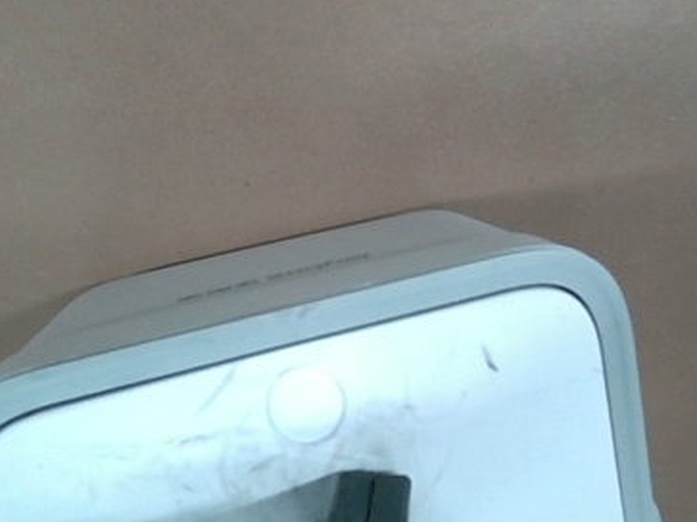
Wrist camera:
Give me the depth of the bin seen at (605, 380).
15.7 centimetres.
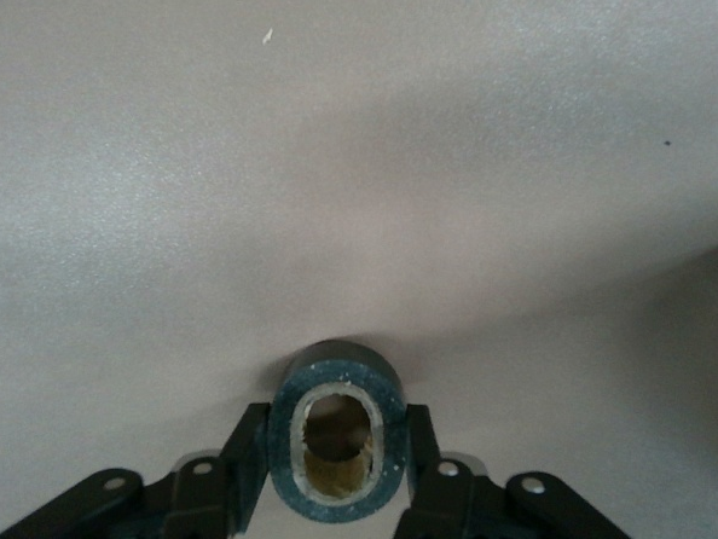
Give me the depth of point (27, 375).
16.0 centimetres.
